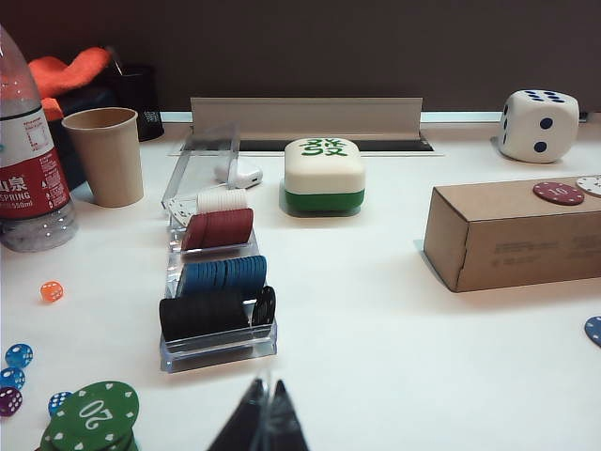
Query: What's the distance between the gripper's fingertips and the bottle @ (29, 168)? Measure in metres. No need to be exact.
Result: 0.37
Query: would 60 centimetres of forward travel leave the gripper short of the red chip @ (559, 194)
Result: no
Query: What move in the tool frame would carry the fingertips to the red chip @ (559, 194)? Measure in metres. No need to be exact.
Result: right 0.21 / down 0.07 / forward 0.26
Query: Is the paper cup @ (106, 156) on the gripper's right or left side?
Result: left
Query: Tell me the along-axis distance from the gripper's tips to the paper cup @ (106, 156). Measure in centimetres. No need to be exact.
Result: 36
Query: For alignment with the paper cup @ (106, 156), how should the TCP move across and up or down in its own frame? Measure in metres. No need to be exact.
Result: left 0.20 / down 0.07
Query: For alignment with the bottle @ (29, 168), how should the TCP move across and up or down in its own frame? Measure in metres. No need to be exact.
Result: left 0.23 / down 0.05
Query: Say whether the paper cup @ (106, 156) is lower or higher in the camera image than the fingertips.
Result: higher
